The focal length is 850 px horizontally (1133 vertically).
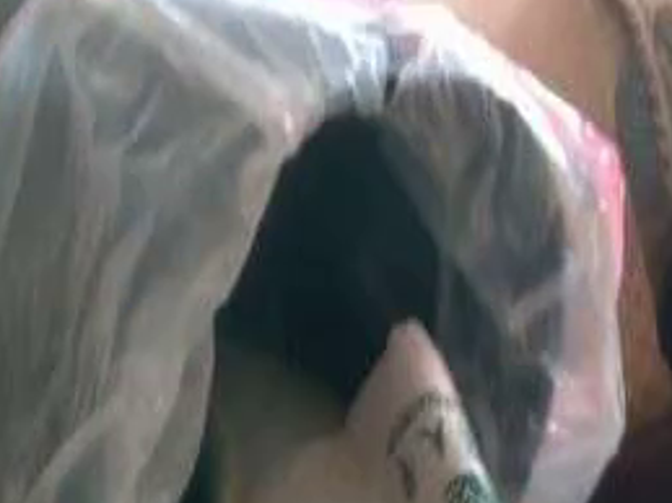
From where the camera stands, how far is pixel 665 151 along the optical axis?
643 millimetres

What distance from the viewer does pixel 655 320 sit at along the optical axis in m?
0.71

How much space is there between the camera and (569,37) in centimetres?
114.6

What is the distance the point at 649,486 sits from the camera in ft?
2.41

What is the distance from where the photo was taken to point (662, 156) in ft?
2.12
